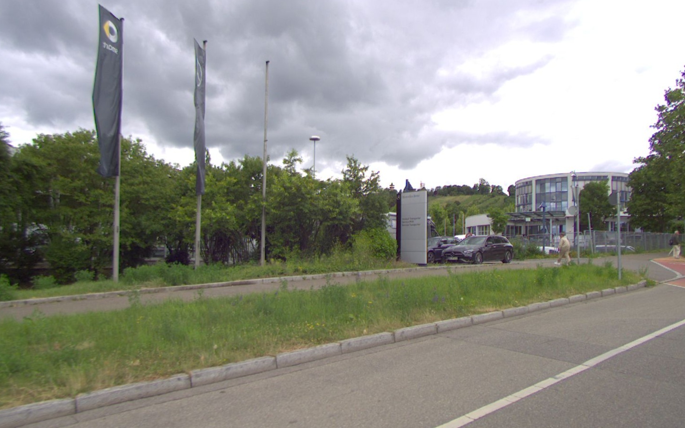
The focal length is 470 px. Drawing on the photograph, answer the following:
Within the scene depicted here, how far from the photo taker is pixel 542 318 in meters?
8.67

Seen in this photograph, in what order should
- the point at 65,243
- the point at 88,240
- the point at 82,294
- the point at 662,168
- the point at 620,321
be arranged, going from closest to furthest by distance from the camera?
the point at 620,321 < the point at 82,294 < the point at 65,243 < the point at 88,240 < the point at 662,168

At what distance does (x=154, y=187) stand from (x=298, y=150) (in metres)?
5.70

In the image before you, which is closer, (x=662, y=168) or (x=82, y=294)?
(x=82, y=294)

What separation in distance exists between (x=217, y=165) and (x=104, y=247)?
6.18 metres

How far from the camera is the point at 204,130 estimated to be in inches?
569

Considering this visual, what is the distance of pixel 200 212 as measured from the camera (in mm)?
14715

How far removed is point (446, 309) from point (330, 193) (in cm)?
894

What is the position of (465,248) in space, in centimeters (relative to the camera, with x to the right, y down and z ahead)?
(570, 157, 2229)

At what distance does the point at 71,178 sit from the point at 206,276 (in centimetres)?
793

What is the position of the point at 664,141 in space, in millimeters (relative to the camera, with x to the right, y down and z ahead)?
(26390, -5735, 40388)

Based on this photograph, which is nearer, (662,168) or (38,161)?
(38,161)

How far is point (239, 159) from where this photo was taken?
19.9m

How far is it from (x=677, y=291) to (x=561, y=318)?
23.0 ft

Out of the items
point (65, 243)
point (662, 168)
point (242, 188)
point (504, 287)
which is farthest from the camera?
point (662, 168)

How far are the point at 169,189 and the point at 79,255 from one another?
17.0 feet

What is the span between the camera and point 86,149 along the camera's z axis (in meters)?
15.5

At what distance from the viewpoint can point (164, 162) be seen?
21201 millimetres

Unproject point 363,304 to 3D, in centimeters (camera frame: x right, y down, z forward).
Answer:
(37, 154, 833)

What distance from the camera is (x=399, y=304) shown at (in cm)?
814

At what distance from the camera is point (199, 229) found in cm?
1635

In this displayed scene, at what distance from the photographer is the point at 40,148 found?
15.1 m

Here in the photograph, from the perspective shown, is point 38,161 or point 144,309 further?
point 38,161
